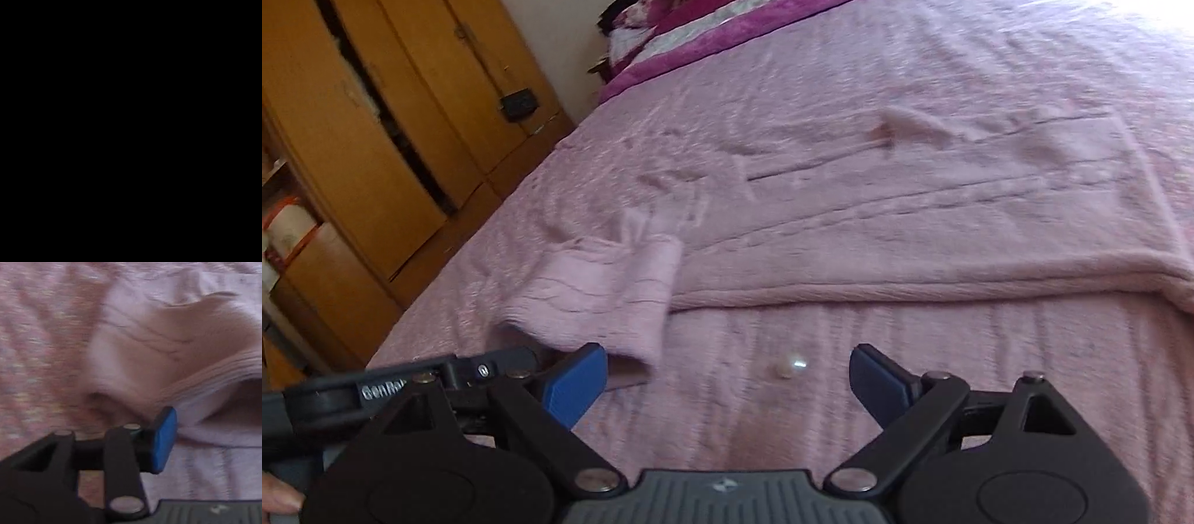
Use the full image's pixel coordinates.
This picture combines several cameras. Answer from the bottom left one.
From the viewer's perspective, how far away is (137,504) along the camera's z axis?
0.07 meters

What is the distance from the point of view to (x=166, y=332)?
0.25m

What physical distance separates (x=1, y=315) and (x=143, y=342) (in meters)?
0.16

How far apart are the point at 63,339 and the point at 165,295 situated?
119 millimetres

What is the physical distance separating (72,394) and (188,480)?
4.11 inches

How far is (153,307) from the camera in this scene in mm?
280

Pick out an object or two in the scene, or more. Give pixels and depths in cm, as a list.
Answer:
- pink bedspread [2,279]: 35.2 cm

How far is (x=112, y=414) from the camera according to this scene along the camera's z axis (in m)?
0.22

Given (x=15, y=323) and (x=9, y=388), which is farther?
(x=15, y=323)

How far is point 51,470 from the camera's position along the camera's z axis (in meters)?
0.08

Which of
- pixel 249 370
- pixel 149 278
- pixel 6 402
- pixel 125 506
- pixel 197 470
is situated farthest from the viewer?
pixel 149 278

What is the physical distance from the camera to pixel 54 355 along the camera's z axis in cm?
26.5

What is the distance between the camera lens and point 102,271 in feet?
1.17

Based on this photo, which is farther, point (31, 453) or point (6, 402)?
point (6, 402)

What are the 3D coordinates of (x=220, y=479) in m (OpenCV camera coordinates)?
(0.053, 0.056, 0.190)

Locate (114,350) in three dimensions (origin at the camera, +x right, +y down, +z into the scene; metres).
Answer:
(-0.013, -0.031, 0.240)

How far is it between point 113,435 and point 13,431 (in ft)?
0.46

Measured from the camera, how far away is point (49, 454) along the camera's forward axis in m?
0.10
